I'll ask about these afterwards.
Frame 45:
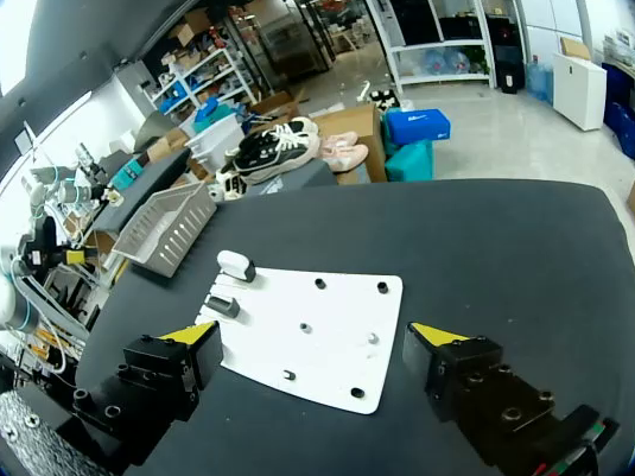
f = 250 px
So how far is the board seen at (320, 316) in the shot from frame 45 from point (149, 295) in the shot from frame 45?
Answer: A straight line from the board seen at (320, 316) in the shot from frame 45 to point (149, 295) in the shot from frame 45 would be 435 millimeters long.
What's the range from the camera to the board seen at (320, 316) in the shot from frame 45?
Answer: The board seen at (320, 316) in the shot from frame 45 appears at a camera distance of 288 millimeters.
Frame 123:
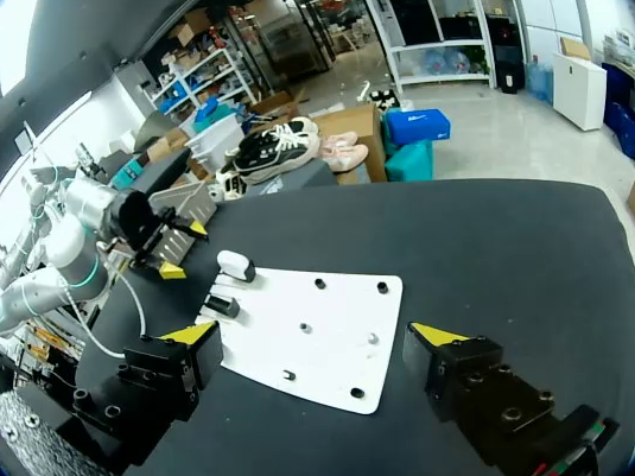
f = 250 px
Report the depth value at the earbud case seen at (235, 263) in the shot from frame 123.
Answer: The distance from the camera to the earbud case seen at (235, 263) in the shot from frame 123 is 346 millimeters.
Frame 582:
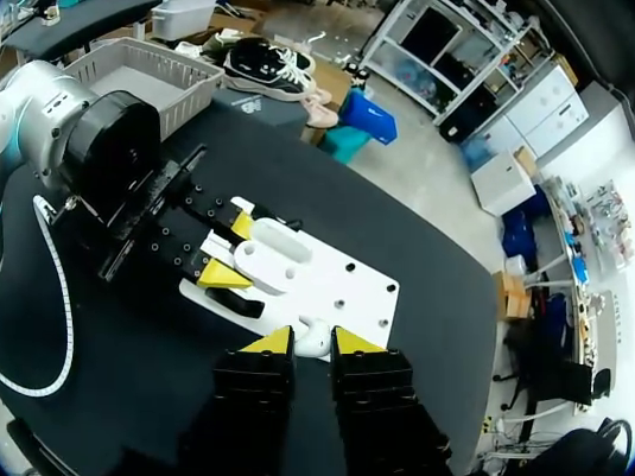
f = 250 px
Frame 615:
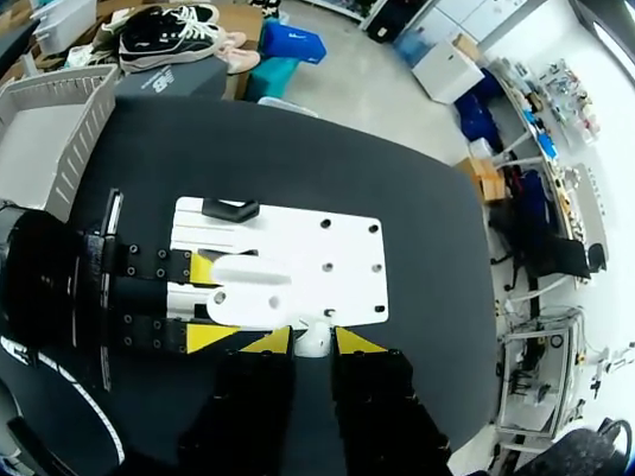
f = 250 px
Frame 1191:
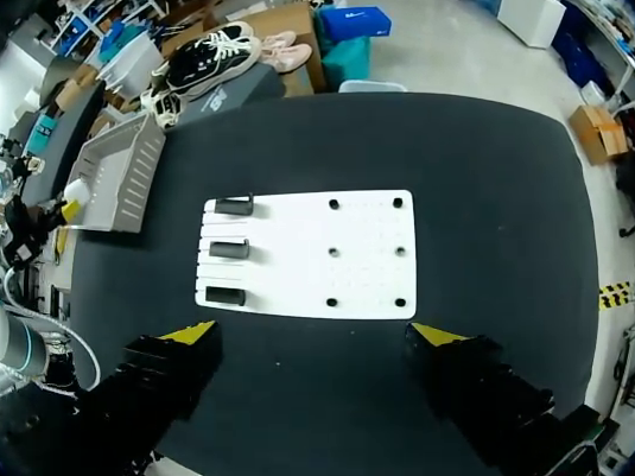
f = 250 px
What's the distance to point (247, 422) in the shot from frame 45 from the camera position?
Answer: The estimated depth of point (247, 422) in the shot from frame 45 from the camera is 230 millimeters.
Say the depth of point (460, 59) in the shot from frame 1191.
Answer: In camera coordinates, point (460, 59) in the shot from frame 1191 has a depth of 1192 millimeters.
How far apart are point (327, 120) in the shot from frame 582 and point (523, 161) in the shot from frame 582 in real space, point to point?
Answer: Going straight from point (327, 120) in the shot from frame 582 to point (523, 161) in the shot from frame 582 covers 2394 millimeters.
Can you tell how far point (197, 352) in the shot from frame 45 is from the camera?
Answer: The camera's distance to point (197, 352) in the shot from frame 45 comes out to 74 millimeters.
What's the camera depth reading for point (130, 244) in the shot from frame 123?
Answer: The scene depth at point (130, 244) in the shot from frame 123 is 325 millimeters.
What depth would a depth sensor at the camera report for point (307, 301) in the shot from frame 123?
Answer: The camera is separated from point (307, 301) in the shot from frame 123 by 310 millimeters.
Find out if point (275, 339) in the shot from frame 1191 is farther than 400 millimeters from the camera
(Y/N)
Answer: N
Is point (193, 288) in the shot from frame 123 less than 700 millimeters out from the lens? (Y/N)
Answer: Y
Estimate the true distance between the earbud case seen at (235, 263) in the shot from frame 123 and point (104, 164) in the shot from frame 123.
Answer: Point (104, 164) in the shot from frame 123 lies at a distance from the earbud case seen at (235, 263) in the shot from frame 123 of about 4615 millimeters.
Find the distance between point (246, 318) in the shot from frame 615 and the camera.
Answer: As far as I can tell, point (246, 318) in the shot from frame 615 is 141 millimeters from the camera.
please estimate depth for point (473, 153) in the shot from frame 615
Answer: The photo places point (473, 153) in the shot from frame 615 at a depth of 2141 millimeters.
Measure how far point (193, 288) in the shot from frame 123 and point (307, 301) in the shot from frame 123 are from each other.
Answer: The straight-line distance between point (193, 288) in the shot from frame 123 and point (307, 301) in the shot from frame 123 is 251 millimeters.
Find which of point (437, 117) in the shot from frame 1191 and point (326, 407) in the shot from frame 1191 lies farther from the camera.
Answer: Between point (437, 117) in the shot from frame 1191 and point (326, 407) in the shot from frame 1191, the object deeper in the scene is point (437, 117) in the shot from frame 1191.
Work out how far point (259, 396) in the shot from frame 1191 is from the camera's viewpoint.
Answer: Looking through the camera, point (259, 396) in the shot from frame 1191 is about 291 millimeters away.
